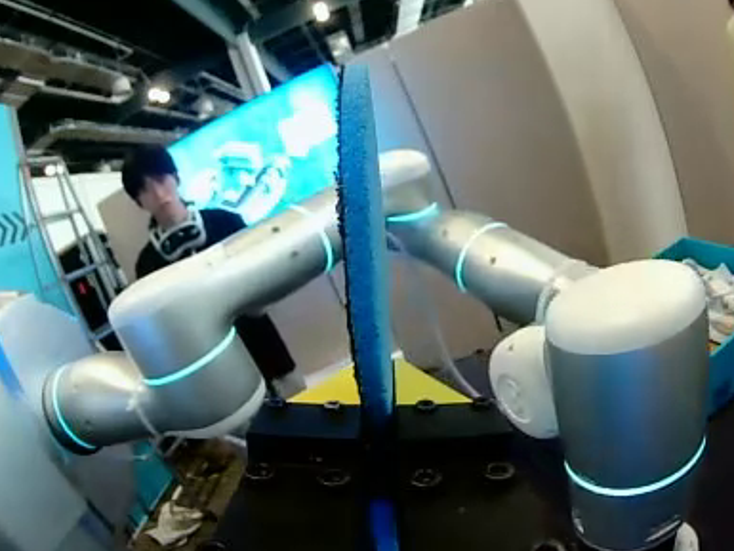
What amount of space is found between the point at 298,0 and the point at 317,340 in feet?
18.555

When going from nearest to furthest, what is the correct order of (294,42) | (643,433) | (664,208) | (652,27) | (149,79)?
(643,433) → (652,27) → (664,208) → (149,79) → (294,42)

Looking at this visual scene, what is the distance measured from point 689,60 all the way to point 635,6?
41.4 centimetres

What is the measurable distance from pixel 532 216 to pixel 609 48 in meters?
0.988

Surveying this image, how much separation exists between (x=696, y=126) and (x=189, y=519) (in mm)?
3461

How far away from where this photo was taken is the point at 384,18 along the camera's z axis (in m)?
6.338

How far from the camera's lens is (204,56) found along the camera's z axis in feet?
17.356

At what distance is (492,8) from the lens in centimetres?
145.9

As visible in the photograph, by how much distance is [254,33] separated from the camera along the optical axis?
539.9 cm

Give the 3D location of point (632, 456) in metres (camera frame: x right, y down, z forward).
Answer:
(0.133, 0.100, 0.159)

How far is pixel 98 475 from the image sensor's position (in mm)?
418

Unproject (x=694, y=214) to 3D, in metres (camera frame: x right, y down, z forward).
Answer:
(1.918, -0.273, 1.759)

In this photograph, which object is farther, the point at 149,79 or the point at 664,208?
the point at 149,79

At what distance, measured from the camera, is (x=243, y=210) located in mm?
1830

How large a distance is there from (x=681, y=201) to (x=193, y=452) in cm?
369.5

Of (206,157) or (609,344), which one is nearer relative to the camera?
(609,344)

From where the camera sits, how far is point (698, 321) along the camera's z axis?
14.2cm

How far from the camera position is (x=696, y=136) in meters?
1.536

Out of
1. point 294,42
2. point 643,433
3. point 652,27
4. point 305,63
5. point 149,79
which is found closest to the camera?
point 643,433

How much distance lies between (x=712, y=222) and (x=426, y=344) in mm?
1858

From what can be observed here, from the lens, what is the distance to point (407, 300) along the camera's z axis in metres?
2.175

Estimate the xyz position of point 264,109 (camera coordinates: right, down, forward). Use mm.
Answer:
(-469, -728, 1643)

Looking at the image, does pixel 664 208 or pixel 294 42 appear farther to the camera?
pixel 294 42
